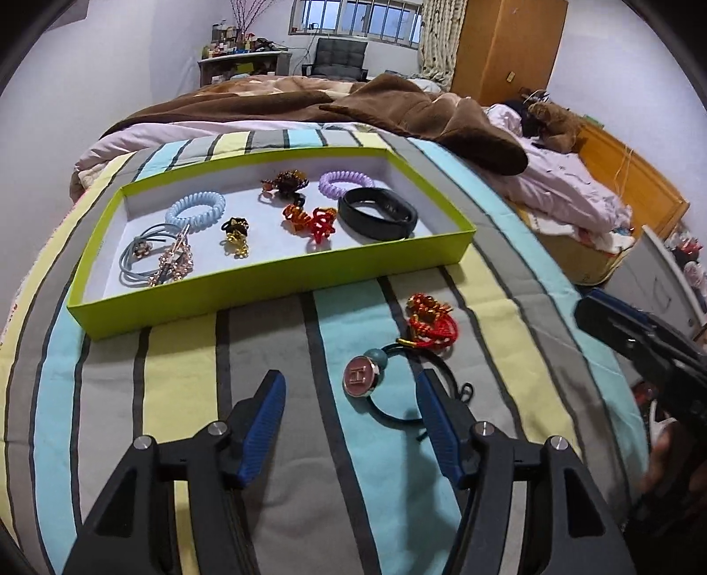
(1) Tell which is farther away: the surface at (314, 227) or the surface at (395, 463).
Solution: the surface at (314, 227)
(2) I'm checking: the surface at (155, 129) further than 100 cm from the camera?
Solution: nope
(3) Measure the surface at (531, 257) to the surface at (161, 135), straight line.
Solution: roughly 71.2 cm
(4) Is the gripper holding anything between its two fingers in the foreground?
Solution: No, the gripper's fingers are open and are not holding anything.
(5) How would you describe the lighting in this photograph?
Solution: Adequate indoor lighting
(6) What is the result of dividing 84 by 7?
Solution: Dividing 84 by 7 gives 12.
(7) Tell me if the bed at pixel (265, 350) is farther away than the surface at (569, 190).
Solution: nope
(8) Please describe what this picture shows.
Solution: The picture shows an open gripper above a striped surface in a bedroom, with a shallow green-edged box of hair ties and other small accessories and a few more such items lying in front of it.
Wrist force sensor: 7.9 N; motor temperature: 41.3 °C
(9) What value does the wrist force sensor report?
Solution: 7.9 N
